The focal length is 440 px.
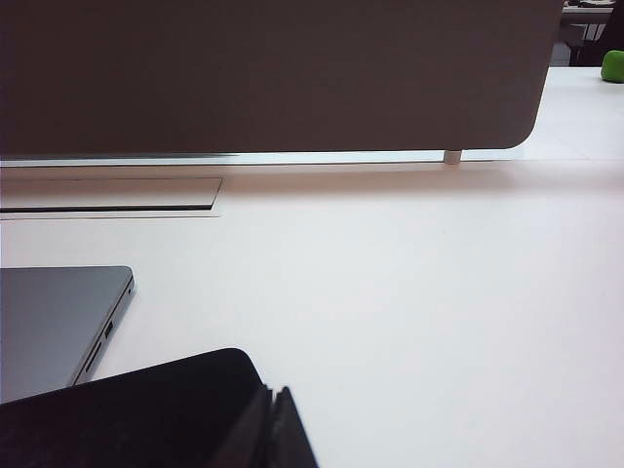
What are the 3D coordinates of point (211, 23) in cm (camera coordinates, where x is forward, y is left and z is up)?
(51.8, 12.4, 24.2)

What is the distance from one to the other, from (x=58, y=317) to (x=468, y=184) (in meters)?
0.47

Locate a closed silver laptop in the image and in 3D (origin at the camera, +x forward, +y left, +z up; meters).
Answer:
(49, 323), at (0.312, 0.188, -0.064)

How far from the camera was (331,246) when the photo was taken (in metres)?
0.44

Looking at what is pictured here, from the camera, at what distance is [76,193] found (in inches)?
21.53

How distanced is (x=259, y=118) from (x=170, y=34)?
0.14 m

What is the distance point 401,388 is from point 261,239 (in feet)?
0.72

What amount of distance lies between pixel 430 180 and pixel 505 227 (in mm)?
137

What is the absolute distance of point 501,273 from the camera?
0.40 meters

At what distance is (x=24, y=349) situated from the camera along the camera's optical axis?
0.950ft

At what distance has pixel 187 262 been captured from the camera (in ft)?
1.36

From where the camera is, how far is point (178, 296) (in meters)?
0.37

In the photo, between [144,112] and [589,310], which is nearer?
[589,310]

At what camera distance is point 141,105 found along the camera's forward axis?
571mm

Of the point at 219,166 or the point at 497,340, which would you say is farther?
the point at 219,166

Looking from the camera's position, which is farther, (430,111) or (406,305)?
(430,111)

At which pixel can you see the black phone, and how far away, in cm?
[146, 409], 24.8 cm

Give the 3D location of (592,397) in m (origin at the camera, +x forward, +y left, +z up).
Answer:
(0.278, -0.172, -0.103)

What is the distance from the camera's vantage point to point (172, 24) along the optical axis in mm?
517
